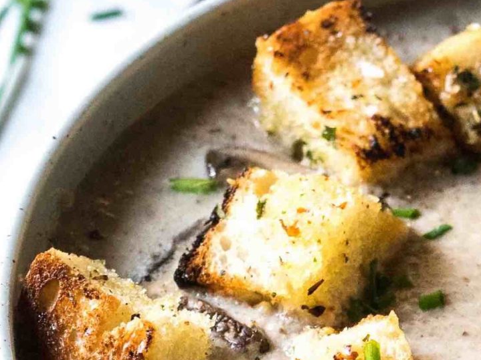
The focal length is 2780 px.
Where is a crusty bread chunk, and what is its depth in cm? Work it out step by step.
Position in the image: (294, 244)
Edges: (188, 250), (409, 235)
Apparent size = sqrt((409 - 188)^2 + (250 - 235)^2) = 222 px
Physical size: about 3.4 cm
Depth = focal length * physical size / apparent size = 2780 * 3.4 / 222 = 42.6 cm
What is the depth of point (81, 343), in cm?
41.2
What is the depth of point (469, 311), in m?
0.437
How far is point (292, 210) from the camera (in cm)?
43.1
